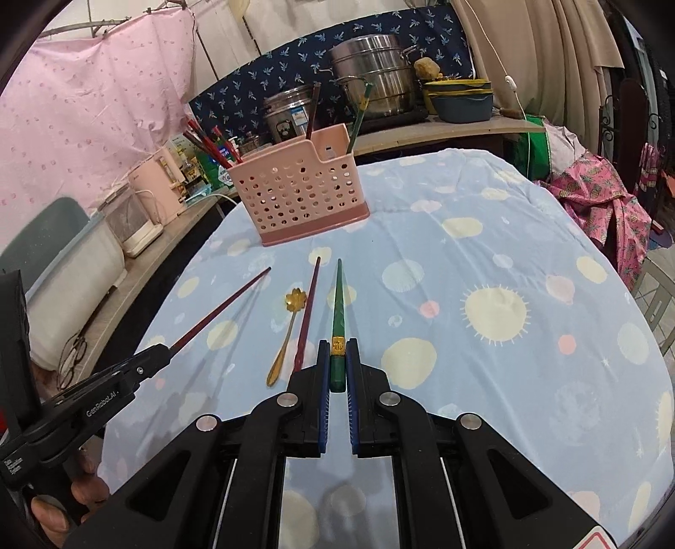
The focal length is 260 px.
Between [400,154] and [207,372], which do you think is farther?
[400,154]

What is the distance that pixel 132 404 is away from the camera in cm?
24.8

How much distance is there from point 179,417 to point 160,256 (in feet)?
1.382

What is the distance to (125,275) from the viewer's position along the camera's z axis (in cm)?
50.9

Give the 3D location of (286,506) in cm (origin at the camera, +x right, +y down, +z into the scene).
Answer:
(-3.8, 16.1, 13.6)

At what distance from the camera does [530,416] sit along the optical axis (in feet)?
0.434

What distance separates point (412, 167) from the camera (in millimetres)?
504

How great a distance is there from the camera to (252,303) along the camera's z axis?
0.322m

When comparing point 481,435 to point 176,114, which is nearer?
point 481,435

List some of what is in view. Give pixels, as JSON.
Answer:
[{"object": "green chopstick", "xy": [338, 304]}]

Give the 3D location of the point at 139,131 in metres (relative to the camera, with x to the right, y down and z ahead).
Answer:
(-0.880, -0.672, 0.744)

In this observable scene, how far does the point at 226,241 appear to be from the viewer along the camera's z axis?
19.11 inches

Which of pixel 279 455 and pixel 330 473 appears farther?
pixel 330 473

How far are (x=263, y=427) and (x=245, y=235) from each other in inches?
18.37

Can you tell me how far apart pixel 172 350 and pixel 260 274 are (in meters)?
0.195

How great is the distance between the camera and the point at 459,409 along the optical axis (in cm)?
16.0

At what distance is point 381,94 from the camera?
70.8cm

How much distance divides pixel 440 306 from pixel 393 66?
0.854 m
